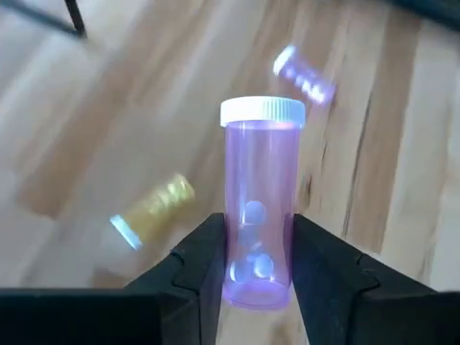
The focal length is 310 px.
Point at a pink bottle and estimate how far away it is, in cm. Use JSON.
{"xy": [262, 120], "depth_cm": 9.4}
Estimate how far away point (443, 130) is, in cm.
32.7
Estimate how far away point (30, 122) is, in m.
0.259
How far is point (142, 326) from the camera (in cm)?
3.5
